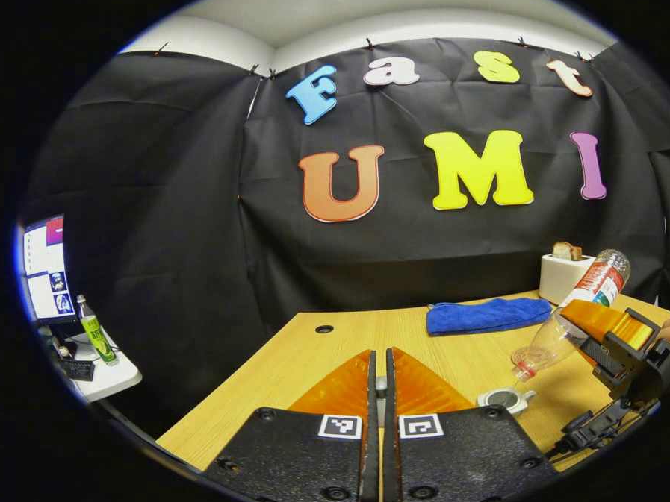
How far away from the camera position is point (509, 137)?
1.793ft

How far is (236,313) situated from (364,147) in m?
0.786

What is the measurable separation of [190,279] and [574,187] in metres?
1.317

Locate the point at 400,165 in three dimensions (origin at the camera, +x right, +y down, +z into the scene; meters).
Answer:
(0.201, -0.316, 0.702)

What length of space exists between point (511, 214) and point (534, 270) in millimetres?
229

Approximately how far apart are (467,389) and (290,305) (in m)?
0.672

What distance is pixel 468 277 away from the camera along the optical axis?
0.644 m

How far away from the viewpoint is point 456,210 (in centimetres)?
64.5

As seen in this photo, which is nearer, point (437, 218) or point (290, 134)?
point (437, 218)

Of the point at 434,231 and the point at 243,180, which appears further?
the point at 243,180

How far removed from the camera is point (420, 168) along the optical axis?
0.682 m

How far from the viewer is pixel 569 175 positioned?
0.472 meters

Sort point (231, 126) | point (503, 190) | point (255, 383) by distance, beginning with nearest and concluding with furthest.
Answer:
point (255, 383)
point (503, 190)
point (231, 126)

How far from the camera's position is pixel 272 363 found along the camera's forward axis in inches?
18.34

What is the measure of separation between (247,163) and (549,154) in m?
1.104

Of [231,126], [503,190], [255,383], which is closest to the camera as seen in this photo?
[255,383]

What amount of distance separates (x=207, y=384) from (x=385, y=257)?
0.801 metres

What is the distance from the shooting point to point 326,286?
2.601 feet

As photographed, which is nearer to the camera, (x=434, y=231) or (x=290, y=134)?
(x=434, y=231)

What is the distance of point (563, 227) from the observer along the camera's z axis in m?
0.509

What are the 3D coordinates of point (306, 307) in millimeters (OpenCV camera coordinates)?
(-107, 229, 834)

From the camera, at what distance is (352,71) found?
0.744 metres

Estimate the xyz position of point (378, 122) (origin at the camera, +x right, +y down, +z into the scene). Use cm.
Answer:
(13.0, -51.9, 72.7)
